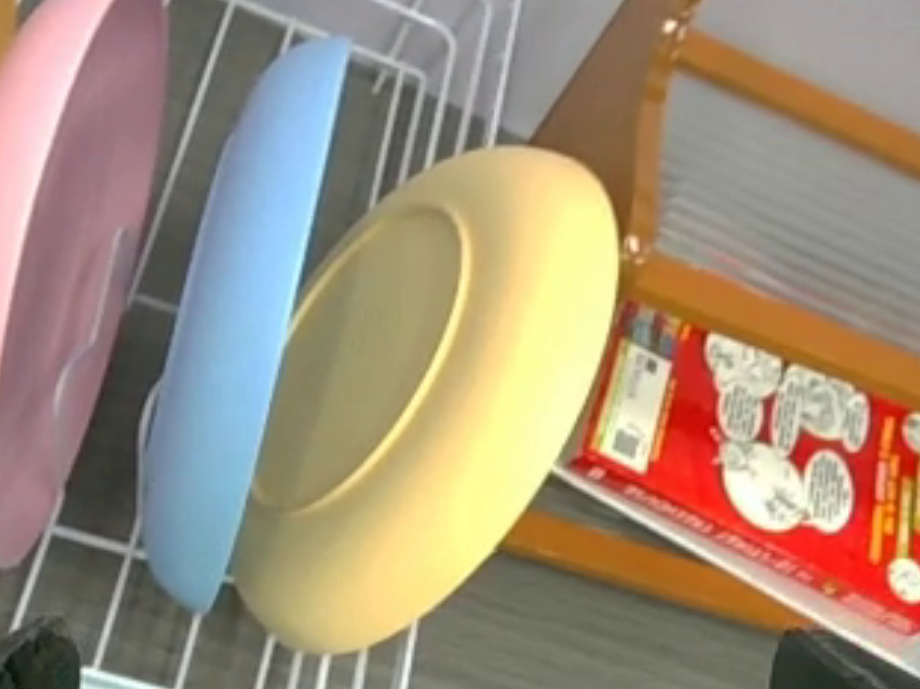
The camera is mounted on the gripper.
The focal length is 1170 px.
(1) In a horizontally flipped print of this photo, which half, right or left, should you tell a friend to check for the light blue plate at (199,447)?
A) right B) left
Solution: A
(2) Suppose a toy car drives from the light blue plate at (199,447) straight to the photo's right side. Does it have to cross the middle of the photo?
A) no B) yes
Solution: B
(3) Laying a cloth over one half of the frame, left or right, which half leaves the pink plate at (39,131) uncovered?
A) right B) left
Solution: A
